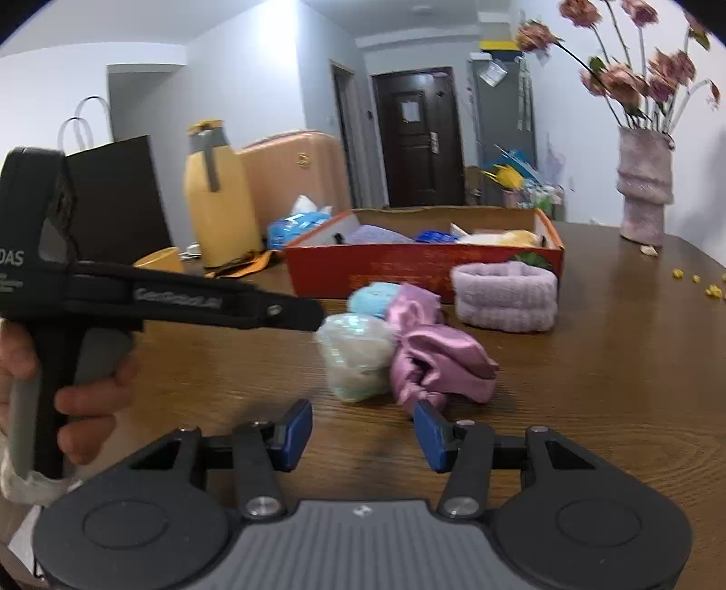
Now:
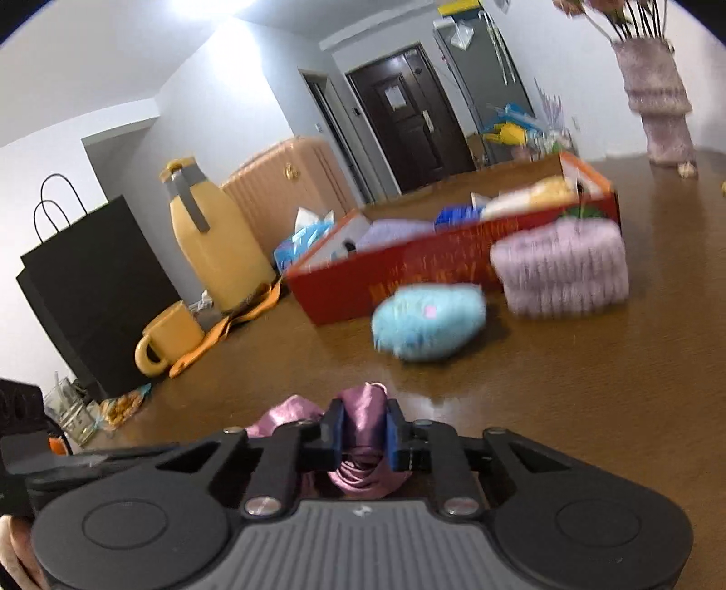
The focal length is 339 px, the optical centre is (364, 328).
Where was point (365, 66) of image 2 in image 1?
[391, 75]
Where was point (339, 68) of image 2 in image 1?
[367, 69]
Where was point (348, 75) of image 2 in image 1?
[373, 78]
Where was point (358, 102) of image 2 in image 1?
[374, 106]
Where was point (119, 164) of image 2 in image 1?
[131, 100]
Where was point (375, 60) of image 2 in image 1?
[403, 72]
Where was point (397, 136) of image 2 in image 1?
[400, 149]
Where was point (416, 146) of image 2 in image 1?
[416, 163]
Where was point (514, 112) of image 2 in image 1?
[518, 158]
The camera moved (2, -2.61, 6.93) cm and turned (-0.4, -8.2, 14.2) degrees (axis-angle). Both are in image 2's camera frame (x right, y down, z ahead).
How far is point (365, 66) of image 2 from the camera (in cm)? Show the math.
Match in image 1: (391, 75)
Lens distortion: too large to triangulate
Estimated depth ≈ 365.2 cm
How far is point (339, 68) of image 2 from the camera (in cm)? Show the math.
Match in image 1: (367, 69)
Lens distortion: too large to triangulate
Estimated depth ≈ 371.1 cm
